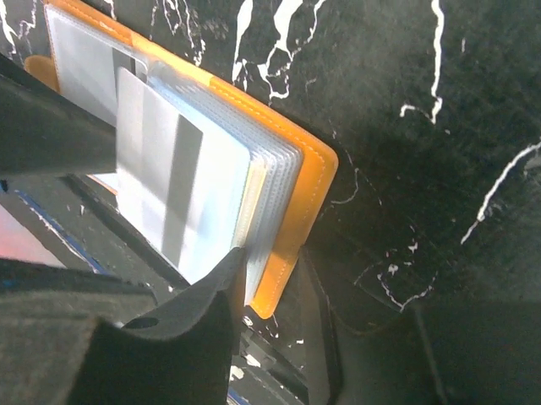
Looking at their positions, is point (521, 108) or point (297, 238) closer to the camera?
point (521, 108)

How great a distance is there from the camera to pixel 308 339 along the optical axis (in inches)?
4.28

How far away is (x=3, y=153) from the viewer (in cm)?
16.0

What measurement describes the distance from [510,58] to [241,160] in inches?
3.07

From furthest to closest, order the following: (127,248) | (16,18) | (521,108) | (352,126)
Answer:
(127,248) > (16,18) > (352,126) > (521,108)

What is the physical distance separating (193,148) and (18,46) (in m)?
0.159

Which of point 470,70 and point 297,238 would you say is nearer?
point 470,70

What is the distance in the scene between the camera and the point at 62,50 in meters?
0.172

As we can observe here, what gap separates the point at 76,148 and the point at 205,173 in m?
0.072

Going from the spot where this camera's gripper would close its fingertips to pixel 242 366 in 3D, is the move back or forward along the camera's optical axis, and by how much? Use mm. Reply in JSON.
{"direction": "forward", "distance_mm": 103}

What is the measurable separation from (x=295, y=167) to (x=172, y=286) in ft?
0.542

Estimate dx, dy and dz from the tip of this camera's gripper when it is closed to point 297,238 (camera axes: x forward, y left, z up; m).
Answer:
(0.000, -0.010, 0.006)

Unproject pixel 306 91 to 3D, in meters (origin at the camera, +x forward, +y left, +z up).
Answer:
(0.118, -0.012, 0.036)

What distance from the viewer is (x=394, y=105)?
0.103 m

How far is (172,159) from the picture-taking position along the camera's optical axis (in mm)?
146

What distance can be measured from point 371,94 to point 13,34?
0.215 m

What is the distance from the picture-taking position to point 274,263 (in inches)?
6.47

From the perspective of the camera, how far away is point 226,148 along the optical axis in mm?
124

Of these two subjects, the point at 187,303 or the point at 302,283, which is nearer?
the point at 187,303

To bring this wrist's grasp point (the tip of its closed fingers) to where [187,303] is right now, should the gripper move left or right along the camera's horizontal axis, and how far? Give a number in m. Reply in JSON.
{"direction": "left", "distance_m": 0.020}

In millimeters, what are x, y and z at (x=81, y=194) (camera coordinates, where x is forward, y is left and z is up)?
(273, 140, 6)

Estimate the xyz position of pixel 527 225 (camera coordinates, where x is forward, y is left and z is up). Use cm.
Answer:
(9.8, -7.0, -0.6)

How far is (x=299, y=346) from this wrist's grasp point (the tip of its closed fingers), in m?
0.071

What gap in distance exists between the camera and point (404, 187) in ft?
0.372

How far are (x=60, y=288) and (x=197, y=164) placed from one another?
0.197 ft

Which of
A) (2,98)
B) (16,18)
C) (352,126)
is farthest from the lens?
(16,18)

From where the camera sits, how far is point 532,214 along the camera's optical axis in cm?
9.5
